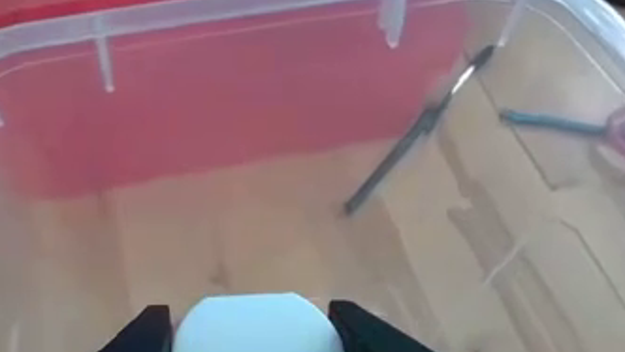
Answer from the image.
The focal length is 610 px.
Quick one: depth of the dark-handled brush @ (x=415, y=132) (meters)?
0.360
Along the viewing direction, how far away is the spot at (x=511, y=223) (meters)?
0.329
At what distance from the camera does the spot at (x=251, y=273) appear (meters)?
0.293
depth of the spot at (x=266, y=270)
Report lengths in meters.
0.295
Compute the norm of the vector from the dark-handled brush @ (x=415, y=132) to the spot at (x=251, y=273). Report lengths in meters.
0.129
